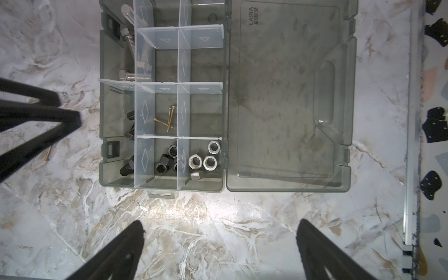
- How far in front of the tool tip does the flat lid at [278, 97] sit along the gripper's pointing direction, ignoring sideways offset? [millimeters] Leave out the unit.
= 207
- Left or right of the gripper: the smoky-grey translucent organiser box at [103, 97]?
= left
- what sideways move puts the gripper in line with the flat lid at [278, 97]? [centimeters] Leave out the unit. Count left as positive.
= -10.2
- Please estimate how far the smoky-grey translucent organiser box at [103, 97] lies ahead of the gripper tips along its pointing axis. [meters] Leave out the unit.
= 0.188
